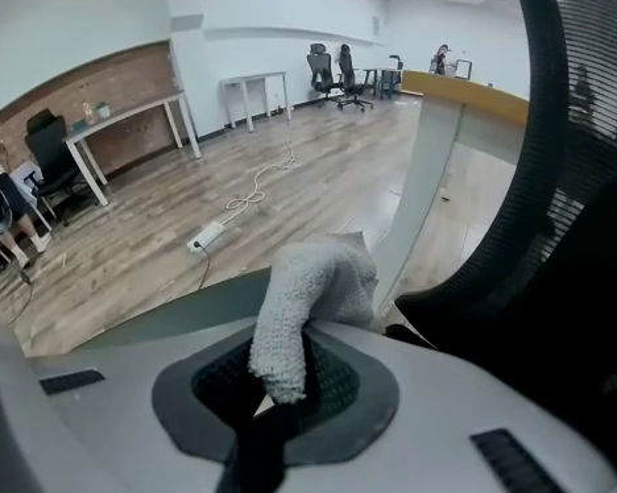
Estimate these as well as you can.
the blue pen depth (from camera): Not in this picture.
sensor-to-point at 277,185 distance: 1379 millimeters.
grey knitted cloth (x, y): 314,290
